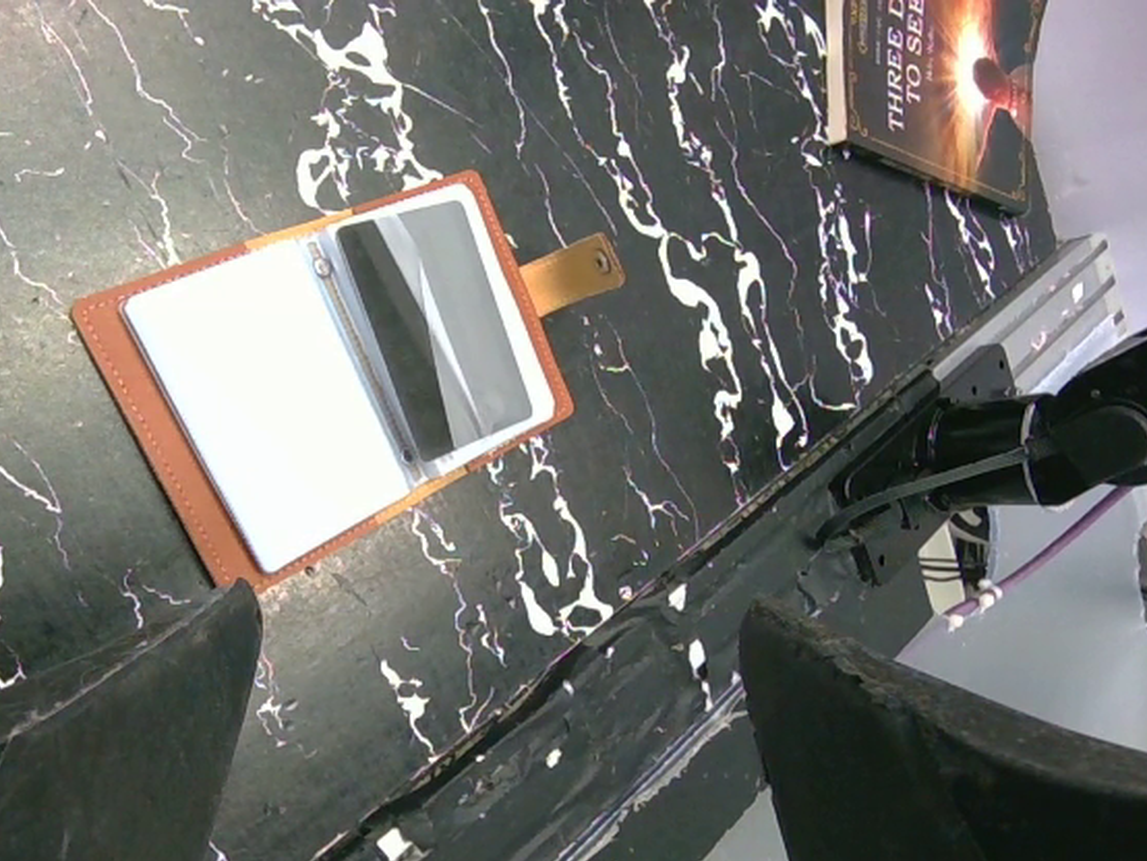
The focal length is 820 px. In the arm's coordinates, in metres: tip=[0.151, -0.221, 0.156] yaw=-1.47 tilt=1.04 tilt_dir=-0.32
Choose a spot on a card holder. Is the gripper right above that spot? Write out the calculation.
Card holder: at (582, 270)
Where the gripper would land: (262, 572)
Gap right in the image ≈ 0.118 m
Gap up in the image ≈ 0.116 m
Image right, in the arm's axes = (cos(yaw), sin(yaw)) = (cos(-1.47), sin(-1.47)) = (0.101, -0.995)
Image up, in the arm's axes = (-sin(yaw), cos(yaw)) = (0.995, 0.101)
Move = gap right × image right + gap up × image up = 0.118 × (0.101, -0.995) + 0.116 × (0.995, 0.101) = (0.127, -0.106) m
Target = tip + move = (0.151, -0.221) + (0.127, -0.106) = (0.278, -0.327) m
Length of the move = √(0.127² + (-0.106)²) = 0.165 m
Lined up (within 0.02 m)? 0.165 ≥ 0.02, so no
